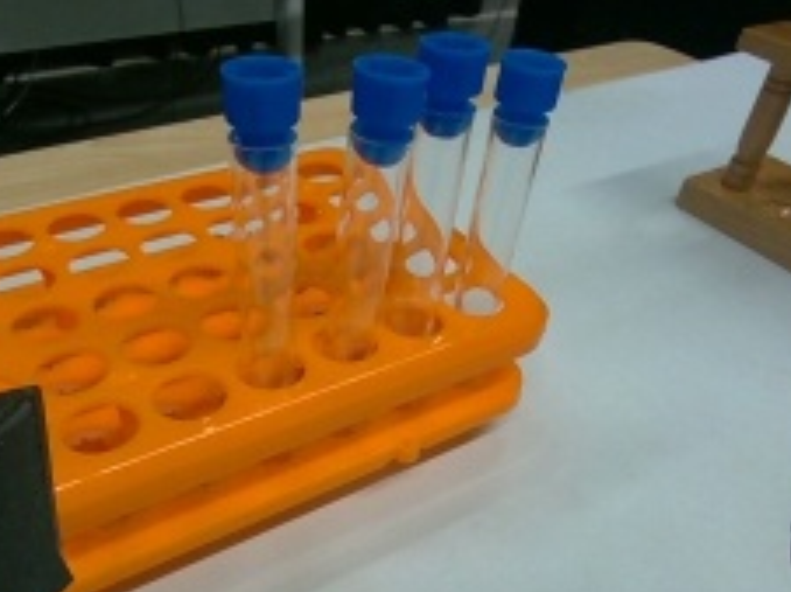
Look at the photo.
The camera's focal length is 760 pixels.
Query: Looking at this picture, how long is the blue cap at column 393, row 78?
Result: 2.3 cm.
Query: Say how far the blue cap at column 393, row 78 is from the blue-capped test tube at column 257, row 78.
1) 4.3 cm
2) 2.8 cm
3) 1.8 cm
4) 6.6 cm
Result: 2
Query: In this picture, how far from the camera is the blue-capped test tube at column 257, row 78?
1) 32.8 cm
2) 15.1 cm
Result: 2
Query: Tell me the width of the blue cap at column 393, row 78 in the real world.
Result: 1.4 cm.
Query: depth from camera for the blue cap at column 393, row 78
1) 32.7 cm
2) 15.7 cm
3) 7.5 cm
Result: 2
